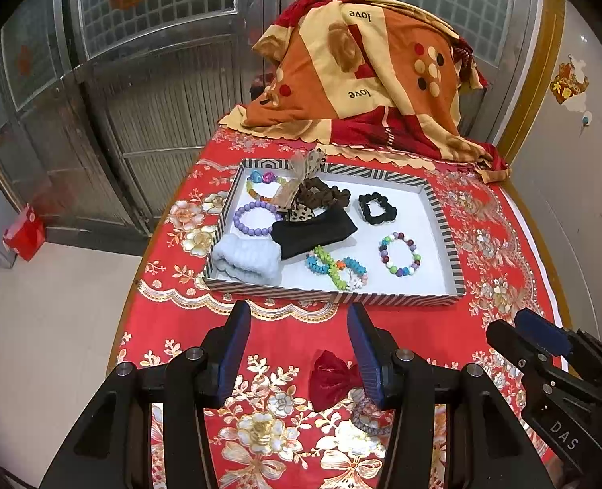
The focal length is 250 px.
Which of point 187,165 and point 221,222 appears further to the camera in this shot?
point 187,165

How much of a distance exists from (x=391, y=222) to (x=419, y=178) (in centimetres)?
11.0

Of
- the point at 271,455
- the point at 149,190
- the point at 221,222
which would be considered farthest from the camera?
the point at 149,190

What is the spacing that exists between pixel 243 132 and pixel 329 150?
202mm

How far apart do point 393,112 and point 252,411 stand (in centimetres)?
64.7

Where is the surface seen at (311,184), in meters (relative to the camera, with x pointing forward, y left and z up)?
(0.373, -0.016, 0.092)

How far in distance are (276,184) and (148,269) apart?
24.4 cm

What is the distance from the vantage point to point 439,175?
475 millimetres

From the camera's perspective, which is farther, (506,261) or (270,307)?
(506,261)

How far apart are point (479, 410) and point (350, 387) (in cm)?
20.2

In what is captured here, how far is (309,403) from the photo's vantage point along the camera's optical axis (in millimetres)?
220

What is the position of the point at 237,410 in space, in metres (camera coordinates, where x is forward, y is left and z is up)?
(0.210, 0.066, -0.175)

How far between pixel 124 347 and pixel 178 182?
3.169 feet

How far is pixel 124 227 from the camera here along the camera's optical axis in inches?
48.67

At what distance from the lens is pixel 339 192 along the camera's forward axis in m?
0.367

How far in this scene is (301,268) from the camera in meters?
0.315

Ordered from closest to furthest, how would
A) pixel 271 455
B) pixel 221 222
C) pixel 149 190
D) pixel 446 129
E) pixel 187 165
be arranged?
pixel 271 455 < pixel 221 222 < pixel 446 129 < pixel 187 165 < pixel 149 190

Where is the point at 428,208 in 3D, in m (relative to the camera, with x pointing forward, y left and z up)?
(0.384, -0.222, 0.063)

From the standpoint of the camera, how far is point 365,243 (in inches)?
13.53

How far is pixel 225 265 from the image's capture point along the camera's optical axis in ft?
0.936

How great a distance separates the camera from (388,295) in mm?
260

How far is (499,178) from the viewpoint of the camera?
18.49 inches

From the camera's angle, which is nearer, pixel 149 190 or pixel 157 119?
pixel 157 119
